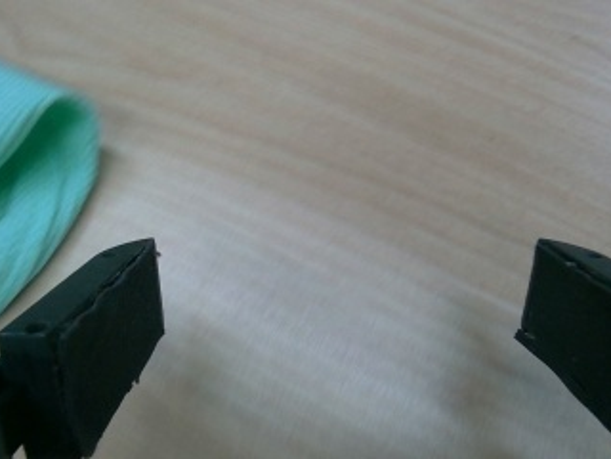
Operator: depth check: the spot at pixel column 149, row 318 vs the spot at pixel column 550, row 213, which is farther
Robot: The spot at pixel column 550, row 213 sits farther back.
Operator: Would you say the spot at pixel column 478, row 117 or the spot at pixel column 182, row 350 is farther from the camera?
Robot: The spot at pixel column 478, row 117 is farther.
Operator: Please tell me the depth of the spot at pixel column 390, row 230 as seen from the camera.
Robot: The depth is 12.5 cm.
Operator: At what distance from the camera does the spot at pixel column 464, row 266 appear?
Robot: 11.9 cm, roughly.
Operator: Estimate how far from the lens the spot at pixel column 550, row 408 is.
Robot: Approximately 10.2 cm.
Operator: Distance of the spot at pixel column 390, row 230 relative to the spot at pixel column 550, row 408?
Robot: roughly 6.1 cm
